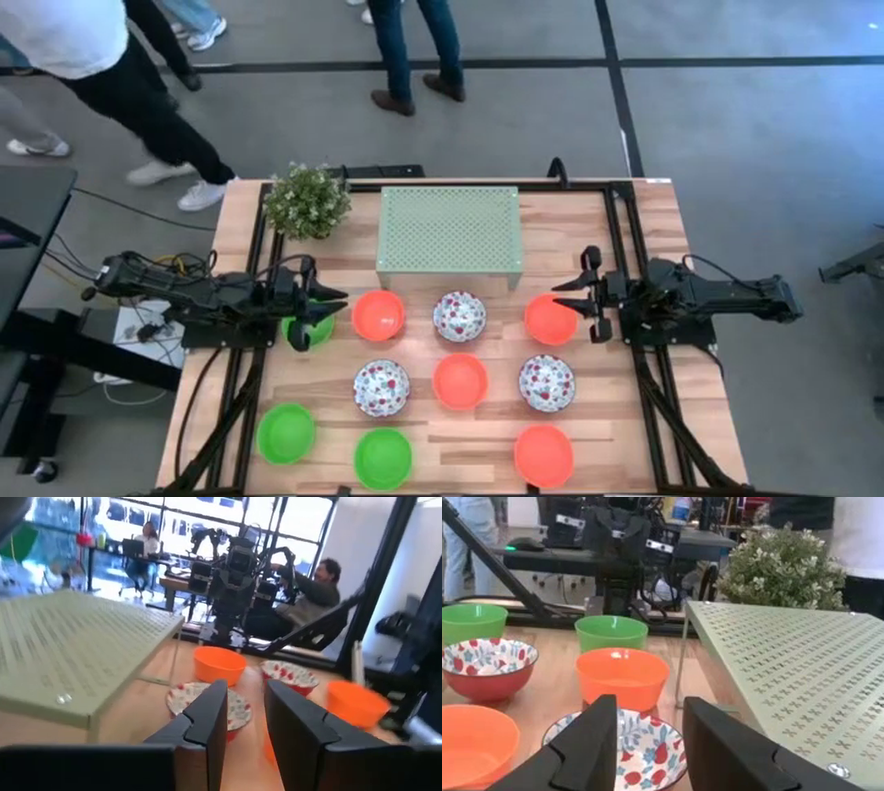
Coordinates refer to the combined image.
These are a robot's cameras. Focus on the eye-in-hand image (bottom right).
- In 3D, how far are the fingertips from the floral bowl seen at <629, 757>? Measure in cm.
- 27.2 cm
